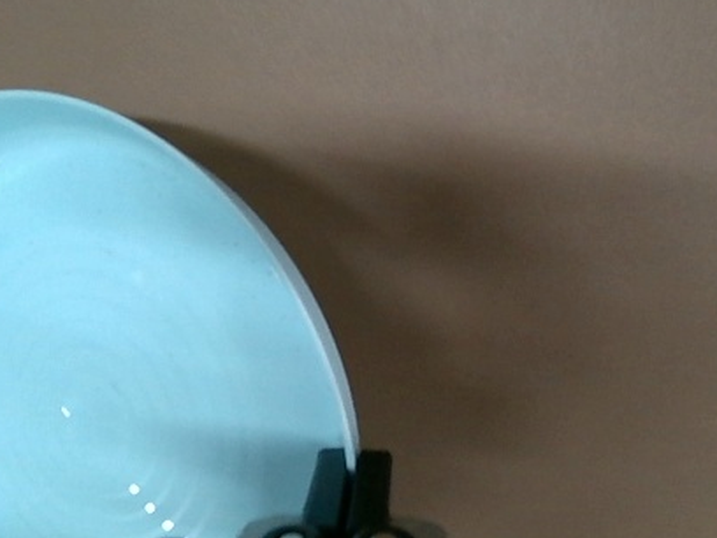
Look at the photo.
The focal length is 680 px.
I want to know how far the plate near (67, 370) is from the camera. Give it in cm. 19.9 centimeters
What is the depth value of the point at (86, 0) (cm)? 20.6 centimeters
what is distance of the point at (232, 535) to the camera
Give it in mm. 190 millimeters
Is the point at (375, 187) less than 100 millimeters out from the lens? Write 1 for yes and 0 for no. 0
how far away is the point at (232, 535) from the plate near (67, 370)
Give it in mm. 66 millimeters
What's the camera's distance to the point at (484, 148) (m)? 0.203 meters
